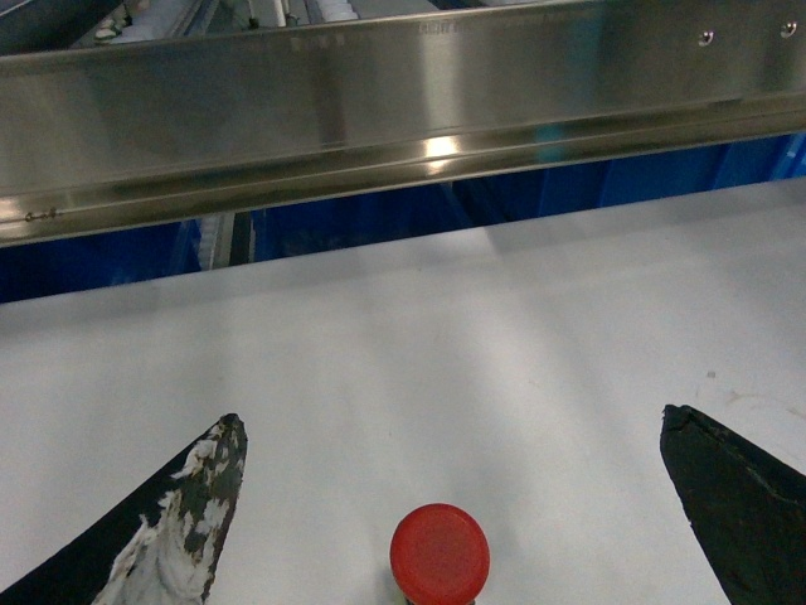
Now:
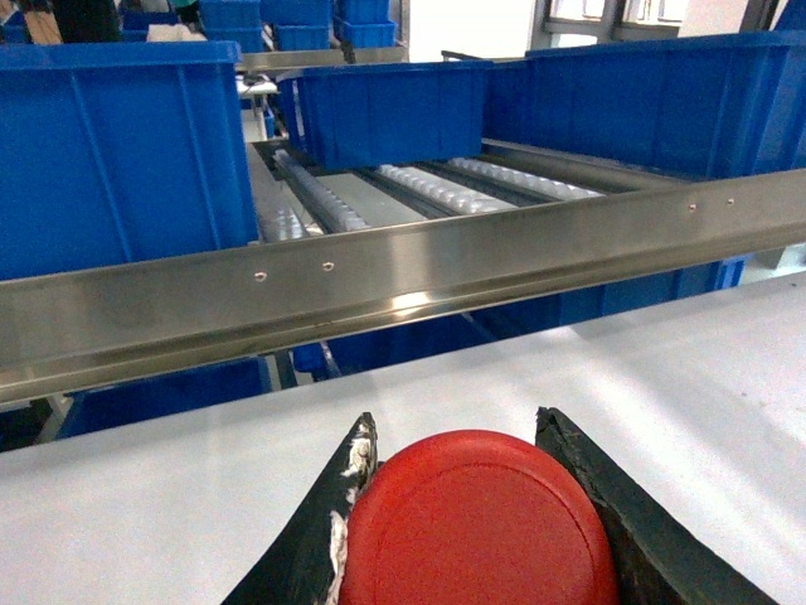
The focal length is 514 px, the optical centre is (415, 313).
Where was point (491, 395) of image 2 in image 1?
[312, 335]
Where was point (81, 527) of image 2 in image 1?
out of view
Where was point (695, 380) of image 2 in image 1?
[642, 339]
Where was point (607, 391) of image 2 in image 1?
[490, 346]
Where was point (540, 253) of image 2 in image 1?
[390, 117]
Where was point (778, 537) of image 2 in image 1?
out of view
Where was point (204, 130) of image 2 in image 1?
out of view
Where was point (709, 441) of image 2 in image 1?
[613, 454]
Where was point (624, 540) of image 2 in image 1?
on the gripper
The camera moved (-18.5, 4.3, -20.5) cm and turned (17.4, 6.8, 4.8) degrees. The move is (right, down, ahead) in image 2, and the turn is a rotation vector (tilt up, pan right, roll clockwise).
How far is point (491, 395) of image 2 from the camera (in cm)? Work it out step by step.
In image 1: (312, 335)
Lens distortion: small
Corrected for the turn = (312, 335) rotated by (-17.4, -6.8, -4.8) degrees = (247, 515)
Parallax in x = 247 − 491 = -244 px
Pixels from centre = 247 − 415 = -168 px
Depth = (focal length × move right − pixels from centre × move ahead) / parallax = (514 × (-18.5) − (-168) × (-20.5)) / (-244) = (-9509 − 3444) / (-244) = -12953 / (-244) = 53.1 cm
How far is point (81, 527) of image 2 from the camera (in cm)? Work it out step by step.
In image 1: out of view, so can't triangulate
Depth by eye ≈ 39.5 cm
